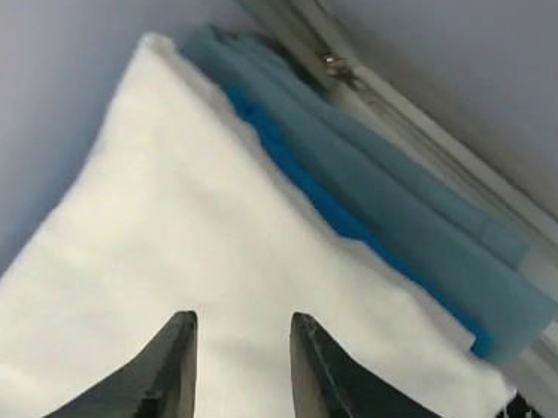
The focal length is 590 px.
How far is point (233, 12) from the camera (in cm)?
32.3
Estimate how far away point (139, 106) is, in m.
0.248
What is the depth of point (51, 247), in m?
0.289
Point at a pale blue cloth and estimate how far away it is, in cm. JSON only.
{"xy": [463, 256], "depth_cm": 25.0}
